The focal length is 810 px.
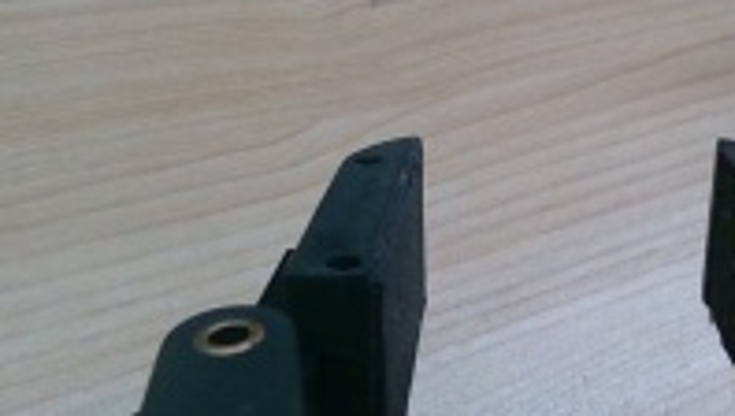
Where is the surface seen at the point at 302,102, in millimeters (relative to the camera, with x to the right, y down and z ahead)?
(-17, -29, 223)

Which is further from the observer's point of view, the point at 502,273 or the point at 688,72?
the point at 688,72

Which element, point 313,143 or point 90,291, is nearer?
point 90,291

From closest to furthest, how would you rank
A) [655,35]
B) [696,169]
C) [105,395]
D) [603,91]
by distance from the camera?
[105,395], [696,169], [603,91], [655,35]

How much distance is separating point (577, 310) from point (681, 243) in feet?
0.117

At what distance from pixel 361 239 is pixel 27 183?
14.5cm

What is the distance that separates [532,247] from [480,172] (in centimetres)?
2.7

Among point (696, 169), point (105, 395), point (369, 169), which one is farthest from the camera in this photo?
point (696, 169)

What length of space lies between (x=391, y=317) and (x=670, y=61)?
7.52 inches

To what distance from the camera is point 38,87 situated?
0.741ft

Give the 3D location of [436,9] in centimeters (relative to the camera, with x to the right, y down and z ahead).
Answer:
(2.3, -6.4, 25.6)

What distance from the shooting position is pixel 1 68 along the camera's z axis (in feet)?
0.756

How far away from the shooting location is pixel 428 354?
16.7 centimetres

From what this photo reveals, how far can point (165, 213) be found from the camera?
0.195 metres

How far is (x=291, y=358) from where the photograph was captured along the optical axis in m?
0.069

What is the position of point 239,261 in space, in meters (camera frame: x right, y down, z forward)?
(-0.027, 0.012, 0.185)

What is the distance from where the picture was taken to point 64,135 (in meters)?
0.213

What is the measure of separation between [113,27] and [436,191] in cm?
11.3

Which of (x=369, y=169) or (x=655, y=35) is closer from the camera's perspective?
(x=369, y=169)

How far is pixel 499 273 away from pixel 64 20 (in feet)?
0.496

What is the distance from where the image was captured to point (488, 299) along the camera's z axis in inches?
6.96

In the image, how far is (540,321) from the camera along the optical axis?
172mm

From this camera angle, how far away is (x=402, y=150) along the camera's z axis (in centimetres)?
9.9
